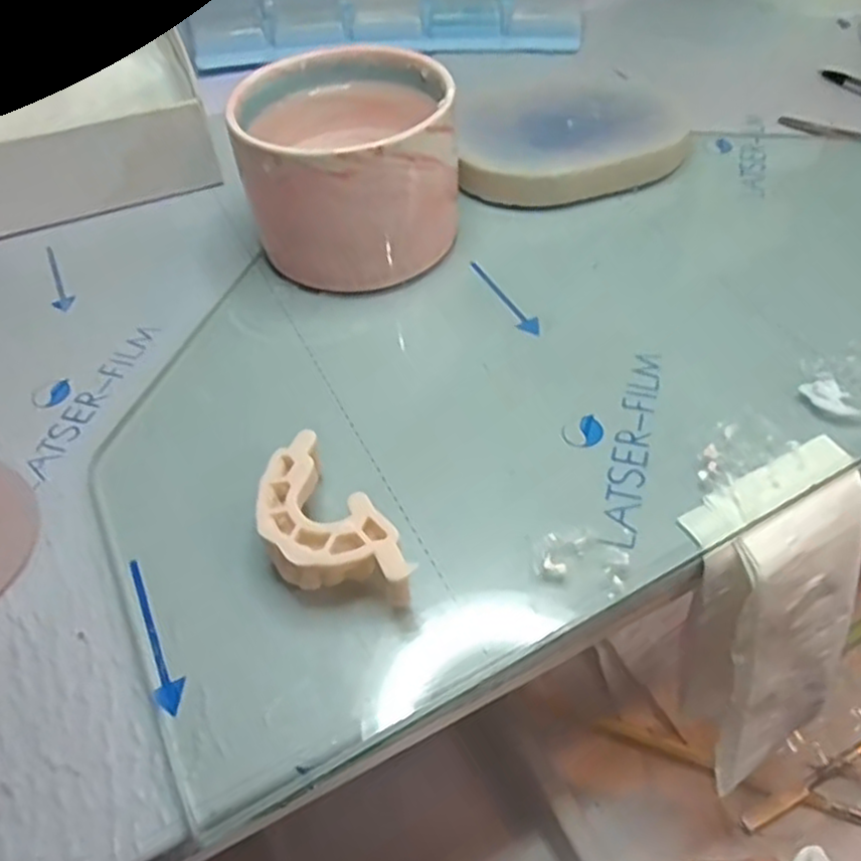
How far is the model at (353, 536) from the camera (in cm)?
19.4
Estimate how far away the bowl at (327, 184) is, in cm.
27.1
